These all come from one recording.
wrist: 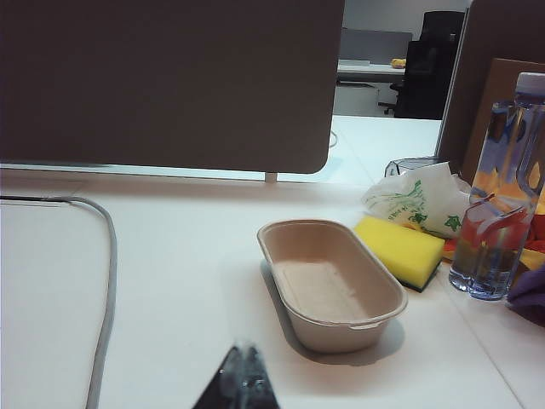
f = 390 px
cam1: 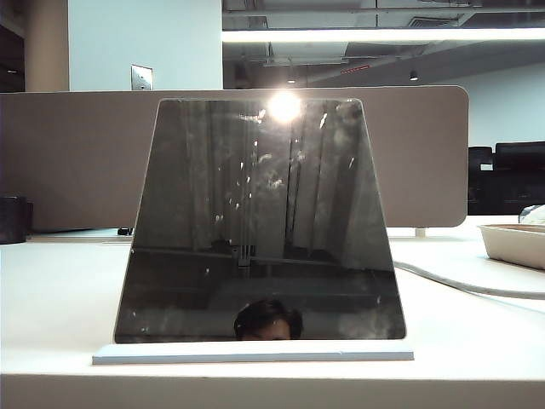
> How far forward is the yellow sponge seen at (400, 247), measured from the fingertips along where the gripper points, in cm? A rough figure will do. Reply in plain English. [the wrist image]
The yellow sponge seen at (400, 247) is 29 centimetres ahead.
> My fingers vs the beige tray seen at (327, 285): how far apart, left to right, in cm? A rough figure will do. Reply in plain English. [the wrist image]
6 centimetres right to line up with the beige tray seen at (327, 285).
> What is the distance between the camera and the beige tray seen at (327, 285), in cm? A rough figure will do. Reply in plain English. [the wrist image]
Around 42 centimetres.
